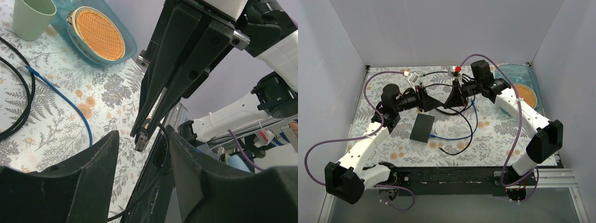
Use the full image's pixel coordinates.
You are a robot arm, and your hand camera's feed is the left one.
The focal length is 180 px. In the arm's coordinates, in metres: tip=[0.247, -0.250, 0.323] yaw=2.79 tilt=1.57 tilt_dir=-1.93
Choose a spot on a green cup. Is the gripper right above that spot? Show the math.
Green cup: pixel (32, 17)
Where the gripper would land: (33, 202)
Gap right in the image: about -0.157 m
Gap up in the image: about 0.337 m
Image right, in the arm's axes = (cos(yaw), sin(yaw)) = (cos(2.79), sin(2.79)) = (-0.939, 0.344)
Image up, in the arm's axes = (-sin(yaw), cos(yaw)) = (-0.344, -0.939)
Move = gap right * image right + gap up * image up = -0.157 * (-0.939, 0.344) + 0.337 * (-0.344, -0.939) = (0.031, -0.370) m
Goal = tip + move = (0.247, -0.250) + (0.031, -0.370) = (0.278, -0.620) m
Distance to move = sqrt(0.031^2 + (-0.370)^2) = 0.371 m
Lined up (within 0.02 m)? 0.371 >= 0.02, so no
